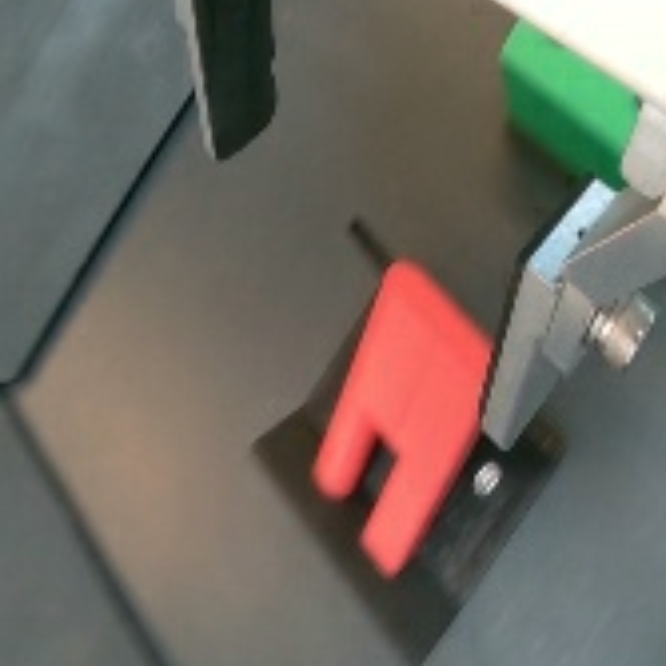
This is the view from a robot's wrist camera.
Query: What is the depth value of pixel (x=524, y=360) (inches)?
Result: Approx. 4.8 in
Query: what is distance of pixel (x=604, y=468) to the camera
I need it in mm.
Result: Approx. 308 mm
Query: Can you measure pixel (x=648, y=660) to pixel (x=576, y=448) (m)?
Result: Approx. 0.081 m
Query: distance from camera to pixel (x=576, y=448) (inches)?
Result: Approx. 12.4 in
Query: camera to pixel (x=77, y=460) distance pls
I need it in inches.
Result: Approx. 16.1 in
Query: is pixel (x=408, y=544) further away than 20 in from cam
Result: No
